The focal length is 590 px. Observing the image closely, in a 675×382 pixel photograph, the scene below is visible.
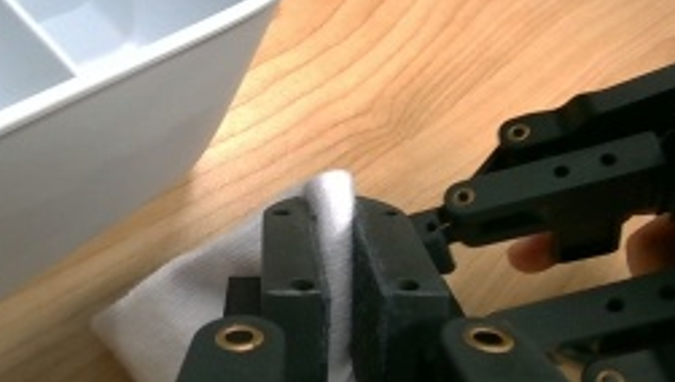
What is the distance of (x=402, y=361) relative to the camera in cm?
8.1

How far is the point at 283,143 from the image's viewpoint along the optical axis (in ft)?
0.881

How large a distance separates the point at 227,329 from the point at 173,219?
0.531 ft

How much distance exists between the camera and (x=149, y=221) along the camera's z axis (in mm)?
220

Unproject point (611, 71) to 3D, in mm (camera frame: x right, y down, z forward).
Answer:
(173, -76, 396)

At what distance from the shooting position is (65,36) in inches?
9.72

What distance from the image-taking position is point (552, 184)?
150 mm

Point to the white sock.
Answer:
(173, 299)

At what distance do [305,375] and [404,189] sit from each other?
208mm

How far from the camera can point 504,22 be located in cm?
38.1

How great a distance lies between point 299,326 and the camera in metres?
0.080

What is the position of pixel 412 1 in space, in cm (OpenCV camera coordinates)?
(4.3, -11.1, 35.5)

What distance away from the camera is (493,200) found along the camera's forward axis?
0.507 ft
